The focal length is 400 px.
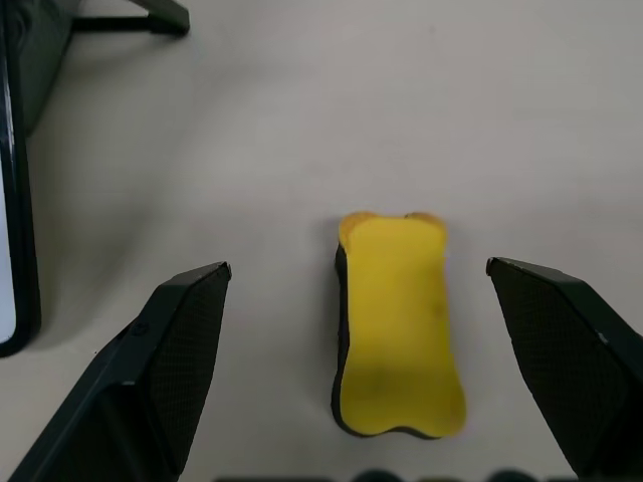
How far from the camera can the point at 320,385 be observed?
0.134 m

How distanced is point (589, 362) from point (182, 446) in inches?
2.86

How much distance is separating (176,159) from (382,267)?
95 millimetres

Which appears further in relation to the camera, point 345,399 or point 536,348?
point 345,399

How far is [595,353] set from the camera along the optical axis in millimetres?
65

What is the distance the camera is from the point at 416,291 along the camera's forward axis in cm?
13.0

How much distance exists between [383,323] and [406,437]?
38 millimetres

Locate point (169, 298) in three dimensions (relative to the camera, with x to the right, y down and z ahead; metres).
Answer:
(-0.027, 0.011, 0.074)

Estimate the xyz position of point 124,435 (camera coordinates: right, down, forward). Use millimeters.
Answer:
(-30, 31, 62)

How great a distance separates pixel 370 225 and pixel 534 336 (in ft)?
0.219

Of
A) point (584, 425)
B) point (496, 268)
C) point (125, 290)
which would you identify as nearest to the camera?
point (584, 425)

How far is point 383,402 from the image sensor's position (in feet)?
0.381

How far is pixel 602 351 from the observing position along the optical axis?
6.3 cm

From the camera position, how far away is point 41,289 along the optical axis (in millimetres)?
136

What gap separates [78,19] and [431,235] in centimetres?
19.7

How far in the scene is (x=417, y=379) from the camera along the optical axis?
0.390ft

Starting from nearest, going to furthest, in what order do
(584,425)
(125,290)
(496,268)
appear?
(584,425)
(496,268)
(125,290)

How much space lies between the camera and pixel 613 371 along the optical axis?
61 mm

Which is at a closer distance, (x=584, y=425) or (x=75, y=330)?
(x=584, y=425)

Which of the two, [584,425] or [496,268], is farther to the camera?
[496,268]

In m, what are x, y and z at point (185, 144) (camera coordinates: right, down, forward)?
(-0.055, -0.041, 0.166)

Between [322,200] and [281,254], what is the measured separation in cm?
2.8

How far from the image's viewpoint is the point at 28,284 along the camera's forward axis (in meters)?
0.123
